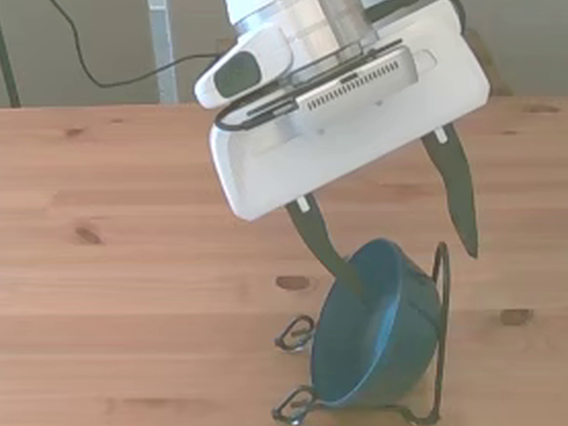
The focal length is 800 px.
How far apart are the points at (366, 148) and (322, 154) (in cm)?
3.0
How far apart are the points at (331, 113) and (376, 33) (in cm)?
6.3
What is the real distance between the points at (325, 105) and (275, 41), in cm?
6.0
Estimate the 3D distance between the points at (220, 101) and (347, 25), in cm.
9.7
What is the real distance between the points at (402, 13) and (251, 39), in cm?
11.5
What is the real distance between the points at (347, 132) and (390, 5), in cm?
9.5
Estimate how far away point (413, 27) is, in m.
0.550
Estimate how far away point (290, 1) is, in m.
0.516
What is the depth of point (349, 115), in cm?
55.1
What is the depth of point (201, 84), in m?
0.529
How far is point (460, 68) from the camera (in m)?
0.555
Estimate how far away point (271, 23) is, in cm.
52.2
